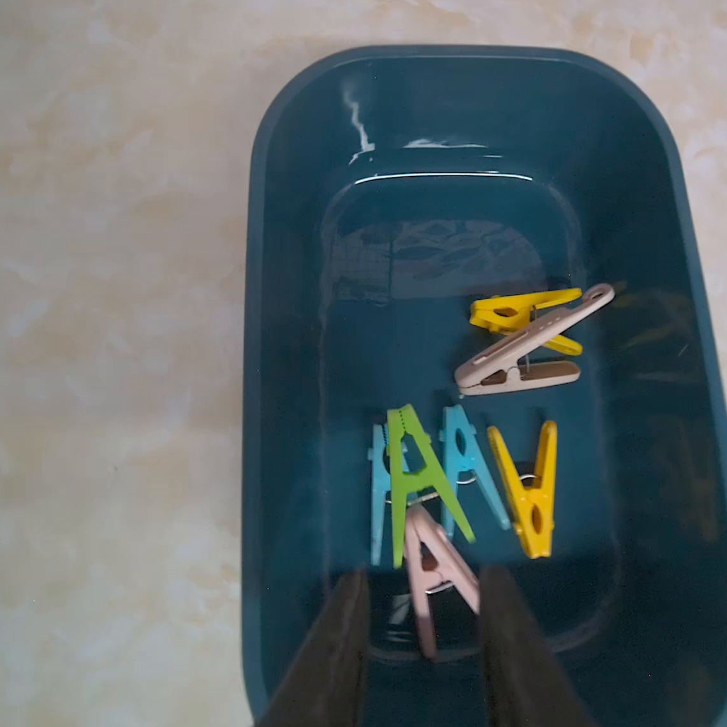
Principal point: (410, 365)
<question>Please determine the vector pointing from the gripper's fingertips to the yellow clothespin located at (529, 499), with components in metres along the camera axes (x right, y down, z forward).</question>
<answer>(0.050, 0.007, 0.092)</answer>
